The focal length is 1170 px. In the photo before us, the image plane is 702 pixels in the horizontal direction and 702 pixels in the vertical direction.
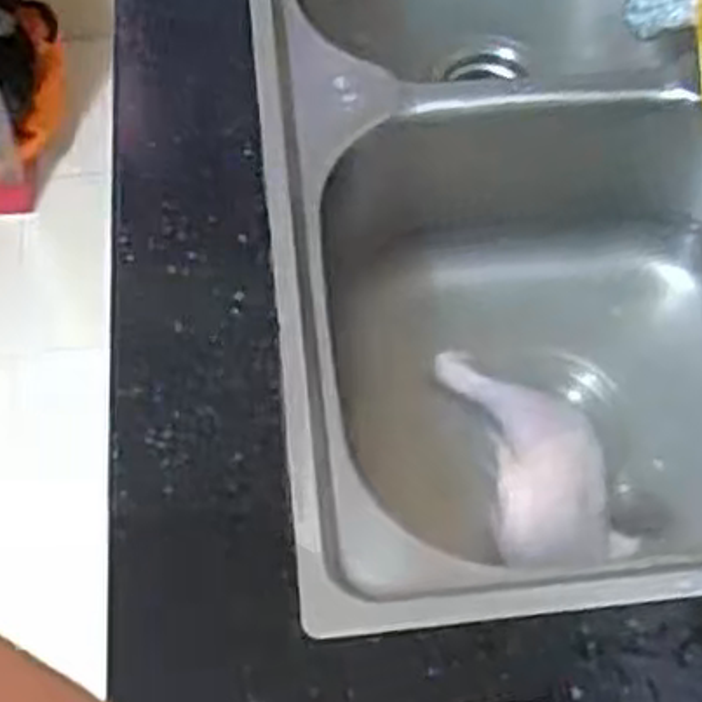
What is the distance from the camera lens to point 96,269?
5.712 feet

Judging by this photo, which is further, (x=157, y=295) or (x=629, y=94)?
(x=629, y=94)

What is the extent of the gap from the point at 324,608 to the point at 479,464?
24.0cm

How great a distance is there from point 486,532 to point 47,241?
1.20 metres

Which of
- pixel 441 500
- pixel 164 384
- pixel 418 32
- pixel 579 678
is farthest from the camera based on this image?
pixel 418 32

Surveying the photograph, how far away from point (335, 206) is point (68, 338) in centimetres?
96.7

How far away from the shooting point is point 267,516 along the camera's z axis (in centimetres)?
57.6

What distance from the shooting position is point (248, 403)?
61.0 centimetres

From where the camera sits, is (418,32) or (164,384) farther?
(418,32)

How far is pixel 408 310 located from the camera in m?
0.84

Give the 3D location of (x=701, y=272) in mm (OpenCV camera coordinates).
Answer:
(247, -55, 814)

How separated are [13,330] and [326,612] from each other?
123.4cm

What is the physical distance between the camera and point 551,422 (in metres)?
0.78

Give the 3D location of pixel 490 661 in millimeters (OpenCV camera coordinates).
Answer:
(65, 143, 543)

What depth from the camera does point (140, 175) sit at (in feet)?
2.37

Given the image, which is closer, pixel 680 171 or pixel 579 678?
pixel 579 678

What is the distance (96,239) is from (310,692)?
4.306ft

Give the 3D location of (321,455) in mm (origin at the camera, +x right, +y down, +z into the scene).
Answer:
(-16, 56, 630)

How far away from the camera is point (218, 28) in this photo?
2.578 feet

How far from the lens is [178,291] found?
0.67 m

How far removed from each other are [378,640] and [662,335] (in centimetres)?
37.5

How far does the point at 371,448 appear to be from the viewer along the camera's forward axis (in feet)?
2.68

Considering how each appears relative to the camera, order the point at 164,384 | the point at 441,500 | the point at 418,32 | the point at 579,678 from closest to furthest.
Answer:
the point at 579,678 < the point at 164,384 < the point at 441,500 < the point at 418,32
